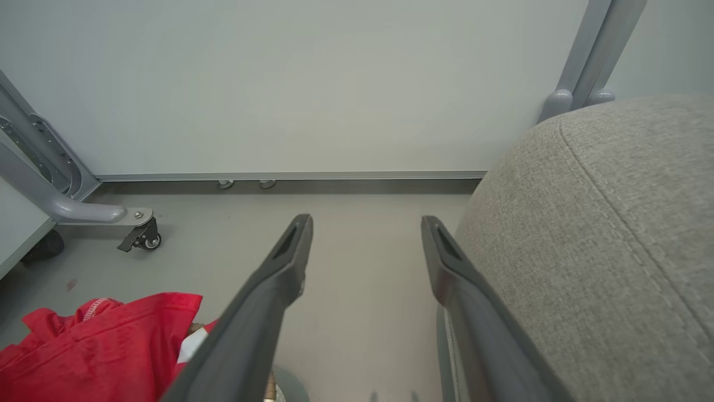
depth of point [476, 287]
Roughly is fine. Write numbers in words.
Seventy-four millimetres.
farther from camera: point [634, 241] than point [405, 115]? Return a boolean.
False
How far from the camera would you say the pale wall at pixel [334, 84] is? Roughly is fine. Write numbers in words.
Four hundred thirty-one millimetres.
Checking: how far is point [237, 28] from my camera right now? Roughly is fine. Write numbers in words.
Three hundred eighty-two millimetres.
Distance of point [476, 161] from the lens? Roughly is fine. Write numbers in words.
Five hundred fourteen millimetres.
How far back from the lens is point [456, 307]? Roughly is fine. Write numbers in words.
Seventy-five millimetres.
